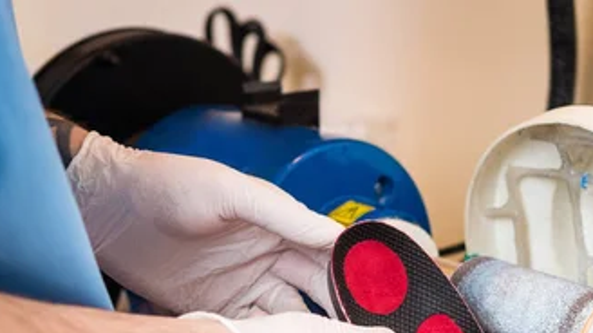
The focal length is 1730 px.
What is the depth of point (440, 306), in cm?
103.2
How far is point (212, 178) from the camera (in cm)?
106.7
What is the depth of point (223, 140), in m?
1.25
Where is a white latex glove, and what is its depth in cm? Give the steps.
Position in the image: (199, 234)
Edges: (69, 180), (326, 281)
Size in pixels = sqrt((326 - 69)^2 + (281 - 180)^2) = 276 px
Physical size: about 17.8 cm
Distance = focal length * physical size / size in pixels = 1730 * 17.8 / 276 = 111.6 cm
